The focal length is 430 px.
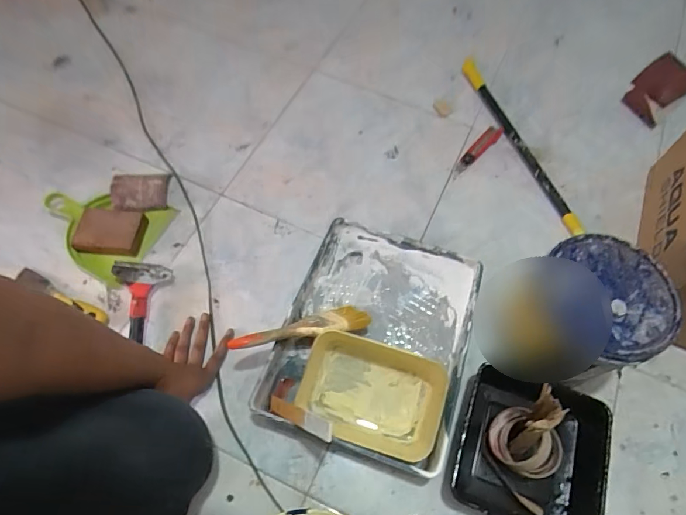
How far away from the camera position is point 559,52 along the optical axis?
116.0 centimetres

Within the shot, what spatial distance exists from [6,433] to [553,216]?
0.910 meters

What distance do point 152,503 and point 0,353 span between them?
0.261m

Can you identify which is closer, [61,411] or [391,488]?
[61,411]

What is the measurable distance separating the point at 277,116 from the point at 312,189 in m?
0.314

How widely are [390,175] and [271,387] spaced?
0.493 metres

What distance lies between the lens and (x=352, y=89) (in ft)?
3.512

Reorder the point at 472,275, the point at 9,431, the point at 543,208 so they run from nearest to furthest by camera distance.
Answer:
1. the point at 9,431
2. the point at 472,275
3. the point at 543,208

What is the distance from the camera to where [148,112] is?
1003 mm

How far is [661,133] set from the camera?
3.302 feet

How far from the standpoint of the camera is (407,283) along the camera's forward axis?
2.484ft

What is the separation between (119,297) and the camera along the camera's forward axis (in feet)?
2.590

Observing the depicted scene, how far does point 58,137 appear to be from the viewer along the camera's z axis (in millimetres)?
951

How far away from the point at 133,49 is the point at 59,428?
3.152 feet

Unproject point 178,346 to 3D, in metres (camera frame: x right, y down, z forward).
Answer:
(-0.270, 0.146, 0.721)

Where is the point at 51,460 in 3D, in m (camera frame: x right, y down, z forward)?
(-0.299, 0.208, 0.454)

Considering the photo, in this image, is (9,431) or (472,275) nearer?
(9,431)

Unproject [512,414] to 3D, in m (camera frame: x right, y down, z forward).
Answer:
(0.259, 0.238, 0.647)

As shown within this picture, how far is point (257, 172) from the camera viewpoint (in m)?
0.910

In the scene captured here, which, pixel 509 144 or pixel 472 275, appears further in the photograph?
pixel 509 144

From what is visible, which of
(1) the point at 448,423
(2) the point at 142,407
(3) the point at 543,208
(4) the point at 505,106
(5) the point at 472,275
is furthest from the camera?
(4) the point at 505,106

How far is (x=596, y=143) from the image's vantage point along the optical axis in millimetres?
998

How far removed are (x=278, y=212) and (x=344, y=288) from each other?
22.8 cm
